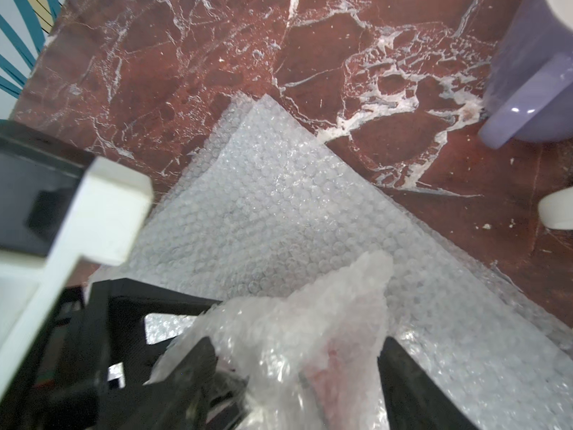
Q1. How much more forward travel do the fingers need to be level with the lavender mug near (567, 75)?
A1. 0.071 m

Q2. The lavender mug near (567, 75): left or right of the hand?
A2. Right

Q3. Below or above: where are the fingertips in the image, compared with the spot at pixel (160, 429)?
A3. Above

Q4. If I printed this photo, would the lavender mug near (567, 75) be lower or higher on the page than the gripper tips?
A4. Higher

